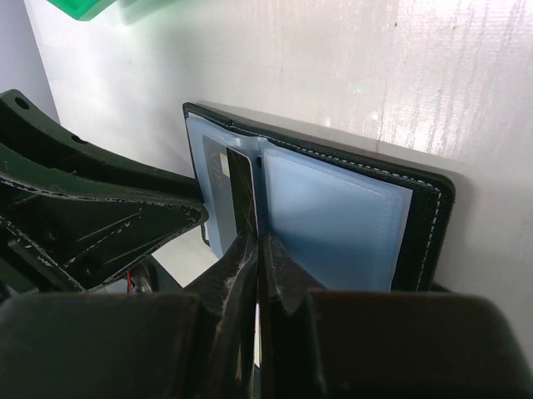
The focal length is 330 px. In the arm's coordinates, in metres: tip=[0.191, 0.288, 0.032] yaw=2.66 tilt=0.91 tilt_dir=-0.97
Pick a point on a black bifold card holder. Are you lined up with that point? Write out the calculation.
Black bifold card holder: pixel (361, 220)
Going straight down, the gripper lands at: (292, 221)
Gap right in the picture: about 0.043 m
Gap up in the picture: about 0.025 m
Picture right, in the arm's axes = (cos(yaw), sin(yaw)) = (cos(2.66), sin(2.66)) = (-0.886, 0.463)
Picture up, in the arm's axes = (-sin(yaw), cos(yaw)) = (-0.463, -0.886)
Move = gap right * picture right + gap up * picture up = 0.043 * (-0.886, 0.463) + 0.025 * (-0.463, -0.886) = (-0.050, -0.002) m
New position = tip + move = (0.191, 0.288) + (-0.050, -0.002) = (0.141, 0.286) m
Length of the move = sqrt((-0.050)^2 + (-0.002)^2) = 0.050 m
Lined up (within 0.02 m)? 0.050 >= 0.02, so no
